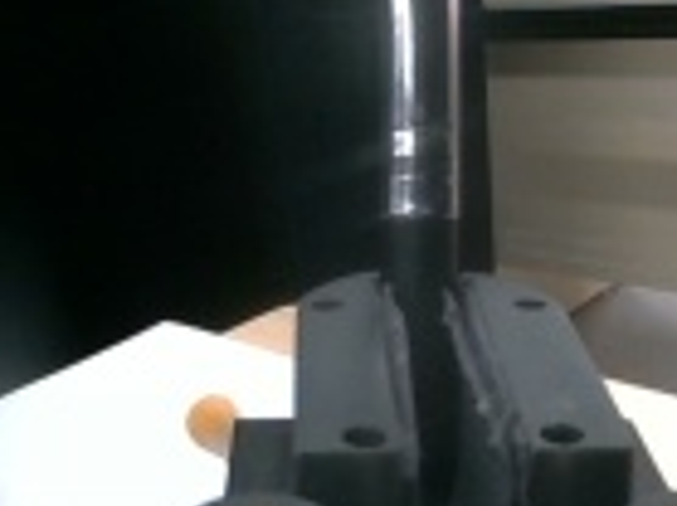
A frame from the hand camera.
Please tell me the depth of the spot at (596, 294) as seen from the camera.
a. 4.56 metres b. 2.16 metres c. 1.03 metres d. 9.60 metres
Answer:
b
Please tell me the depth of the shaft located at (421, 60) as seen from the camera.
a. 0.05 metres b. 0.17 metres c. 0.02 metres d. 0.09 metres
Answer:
d
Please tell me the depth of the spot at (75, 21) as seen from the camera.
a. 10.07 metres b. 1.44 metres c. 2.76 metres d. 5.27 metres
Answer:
b
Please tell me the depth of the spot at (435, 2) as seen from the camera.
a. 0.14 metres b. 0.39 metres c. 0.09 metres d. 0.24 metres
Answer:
c
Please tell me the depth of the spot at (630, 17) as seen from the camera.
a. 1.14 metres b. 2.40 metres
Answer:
a
